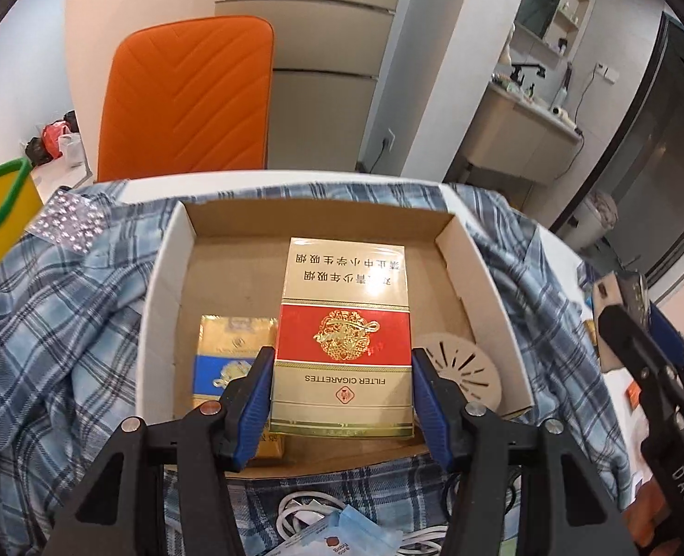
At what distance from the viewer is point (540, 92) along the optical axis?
1173mm

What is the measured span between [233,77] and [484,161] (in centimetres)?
122.1

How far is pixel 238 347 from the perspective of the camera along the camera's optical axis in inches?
6.18

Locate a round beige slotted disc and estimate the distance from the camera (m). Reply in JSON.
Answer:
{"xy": [462, 374], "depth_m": 0.170}

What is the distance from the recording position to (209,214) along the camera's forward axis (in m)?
0.200

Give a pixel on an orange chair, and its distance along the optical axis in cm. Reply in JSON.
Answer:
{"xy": [189, 96], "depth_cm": 35.2}

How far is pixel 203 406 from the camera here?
0.071 metres

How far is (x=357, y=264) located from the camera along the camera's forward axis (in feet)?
0.414

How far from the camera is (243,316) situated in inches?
7.43

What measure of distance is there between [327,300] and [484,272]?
15.2 cm

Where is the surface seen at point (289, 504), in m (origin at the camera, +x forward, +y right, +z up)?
(0.119, -0.029, -0.126)

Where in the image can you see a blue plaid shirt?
(64, 341)

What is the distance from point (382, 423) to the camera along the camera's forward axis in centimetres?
9.5

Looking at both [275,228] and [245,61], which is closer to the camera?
[275,228]

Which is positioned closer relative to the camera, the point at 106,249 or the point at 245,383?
the point at 245,383

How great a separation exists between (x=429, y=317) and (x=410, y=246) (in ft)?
0.237

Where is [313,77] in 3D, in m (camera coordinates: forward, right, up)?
(0.699, -0.084, 0.606)

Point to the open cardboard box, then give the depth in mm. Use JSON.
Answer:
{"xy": [161, 295], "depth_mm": 152}

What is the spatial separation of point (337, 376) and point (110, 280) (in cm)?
19.9

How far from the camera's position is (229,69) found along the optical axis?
0.329 m

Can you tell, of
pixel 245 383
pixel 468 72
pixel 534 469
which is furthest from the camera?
pixel 468 72
